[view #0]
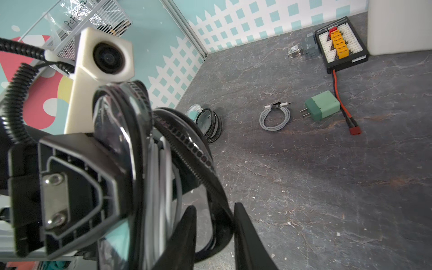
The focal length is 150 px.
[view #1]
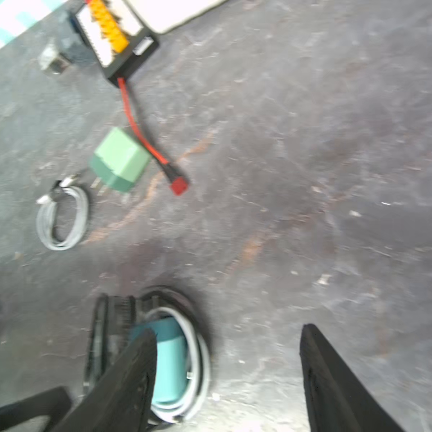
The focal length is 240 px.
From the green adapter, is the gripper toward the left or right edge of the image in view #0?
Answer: Left.
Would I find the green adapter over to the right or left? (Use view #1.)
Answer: Left.
